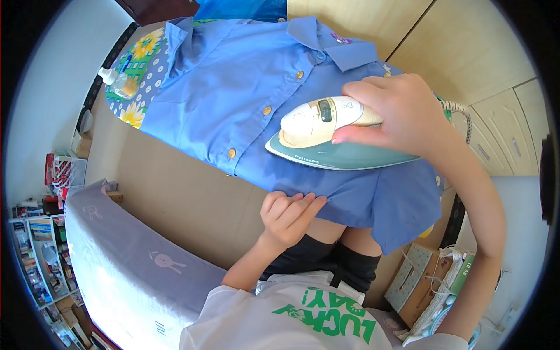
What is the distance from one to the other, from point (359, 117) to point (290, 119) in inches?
2.62

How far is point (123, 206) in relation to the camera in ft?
2.72

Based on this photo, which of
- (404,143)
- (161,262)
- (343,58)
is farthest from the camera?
(161,262)

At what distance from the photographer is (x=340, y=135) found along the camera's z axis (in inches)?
6.18

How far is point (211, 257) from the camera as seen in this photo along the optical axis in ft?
2.67

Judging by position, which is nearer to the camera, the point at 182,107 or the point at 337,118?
the point at 337,118

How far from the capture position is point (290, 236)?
23.1 cm

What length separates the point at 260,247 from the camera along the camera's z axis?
0.994 ft

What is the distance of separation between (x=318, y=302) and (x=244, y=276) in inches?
6.24

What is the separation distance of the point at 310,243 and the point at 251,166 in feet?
0.80

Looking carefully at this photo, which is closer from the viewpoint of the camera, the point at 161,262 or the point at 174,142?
the point at 174,142

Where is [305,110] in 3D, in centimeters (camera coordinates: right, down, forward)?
(2.3, -6.4, 15.7)

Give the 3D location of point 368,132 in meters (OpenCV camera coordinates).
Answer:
(0.081, -0.042, 0.145)

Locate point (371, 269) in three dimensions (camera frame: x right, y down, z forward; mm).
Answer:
(244, 241, 390)

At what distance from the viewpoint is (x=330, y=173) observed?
0.833 feet

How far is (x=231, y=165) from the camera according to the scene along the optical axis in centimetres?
26.1

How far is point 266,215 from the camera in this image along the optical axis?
0.827 feet

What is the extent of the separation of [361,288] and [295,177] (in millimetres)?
367

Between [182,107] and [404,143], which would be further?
[182,107]

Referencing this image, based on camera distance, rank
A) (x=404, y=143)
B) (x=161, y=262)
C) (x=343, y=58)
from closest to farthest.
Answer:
(x=404, y=143) → (x=343, y=58) → (x=161, y=262)

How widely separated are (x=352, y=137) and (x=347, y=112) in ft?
0.08

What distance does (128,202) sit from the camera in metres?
0.82

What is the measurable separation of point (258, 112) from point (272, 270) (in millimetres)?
374
